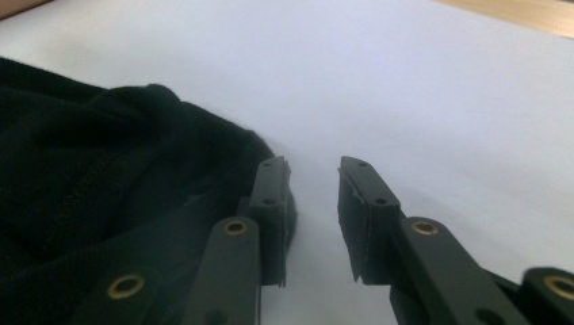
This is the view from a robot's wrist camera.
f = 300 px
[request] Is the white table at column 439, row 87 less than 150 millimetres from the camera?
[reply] no
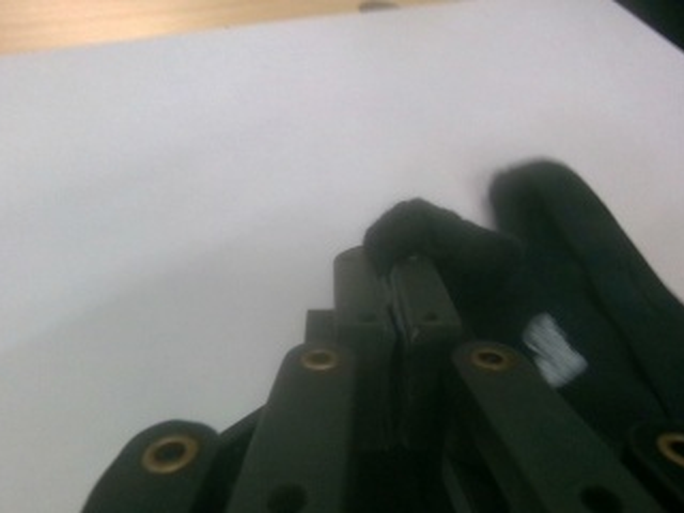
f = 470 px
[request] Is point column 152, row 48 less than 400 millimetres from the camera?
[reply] yes
